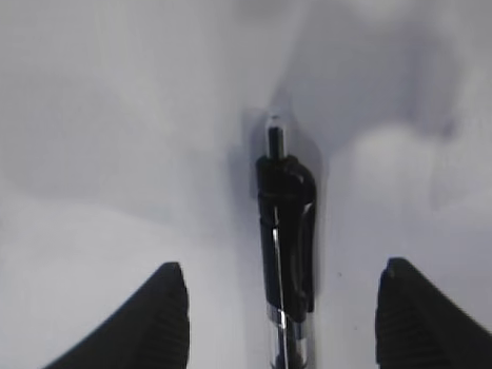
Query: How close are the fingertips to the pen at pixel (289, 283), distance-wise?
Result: Around 26mm
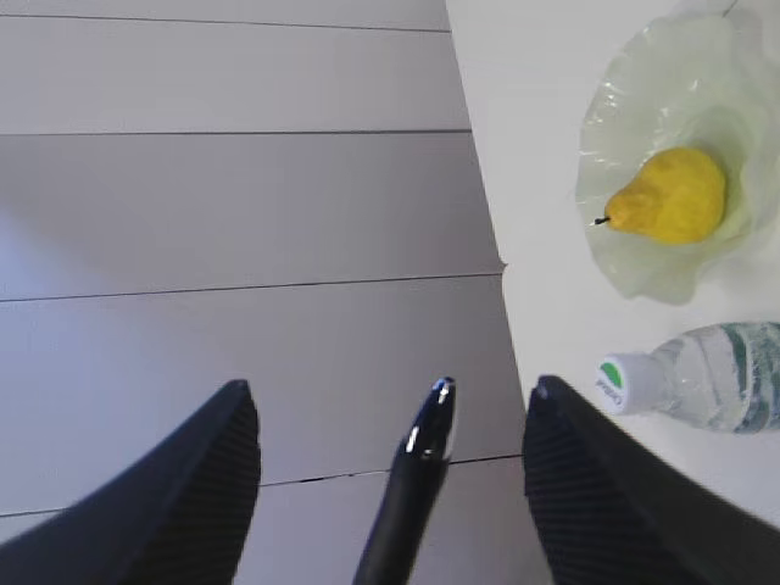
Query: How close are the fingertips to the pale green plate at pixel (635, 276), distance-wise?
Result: Around 446mm
